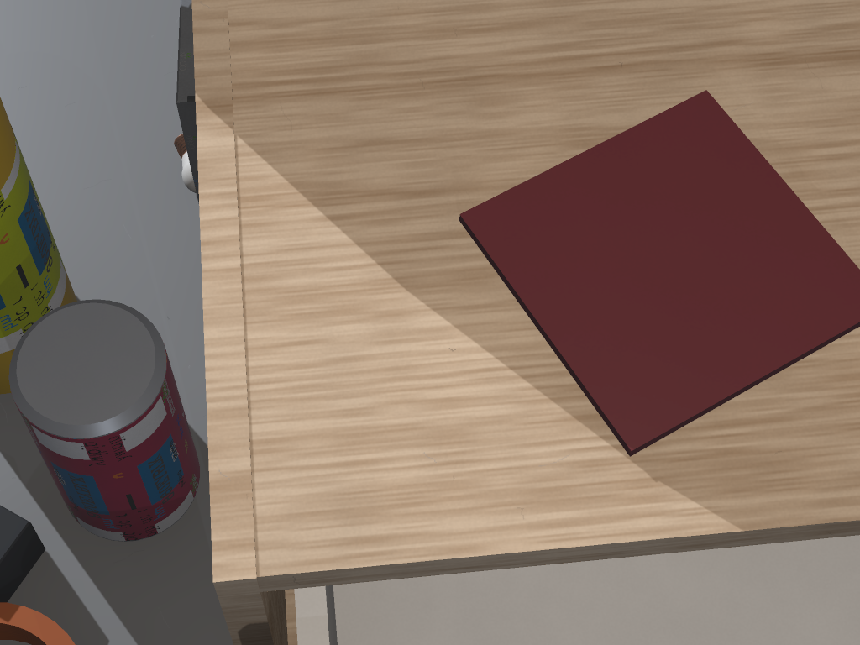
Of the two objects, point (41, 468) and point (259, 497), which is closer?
point (259, 497)

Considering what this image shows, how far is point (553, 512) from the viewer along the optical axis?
1.283ft

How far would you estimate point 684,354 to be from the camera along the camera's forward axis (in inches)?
16.09

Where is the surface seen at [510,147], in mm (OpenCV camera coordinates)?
(22, -48, 444)

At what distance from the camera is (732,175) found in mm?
436

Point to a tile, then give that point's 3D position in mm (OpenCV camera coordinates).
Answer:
(668, 269), at (62, -14, 421)

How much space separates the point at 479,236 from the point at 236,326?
68 mm

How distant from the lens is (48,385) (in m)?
0.67

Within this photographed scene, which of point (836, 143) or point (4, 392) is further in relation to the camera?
point (4, 392)

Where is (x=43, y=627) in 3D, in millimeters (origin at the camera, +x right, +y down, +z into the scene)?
(-173, 136, 719)

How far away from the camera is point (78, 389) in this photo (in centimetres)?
66.8

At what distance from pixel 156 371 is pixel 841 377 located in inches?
13.49

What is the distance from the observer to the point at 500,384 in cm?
40.8

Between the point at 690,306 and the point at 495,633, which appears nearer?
the point at 690,306

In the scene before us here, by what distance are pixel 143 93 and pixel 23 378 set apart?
271 millimetres

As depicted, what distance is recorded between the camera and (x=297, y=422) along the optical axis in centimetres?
40.3

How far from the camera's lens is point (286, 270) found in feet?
1.39

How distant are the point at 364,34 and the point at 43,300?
34.7cm
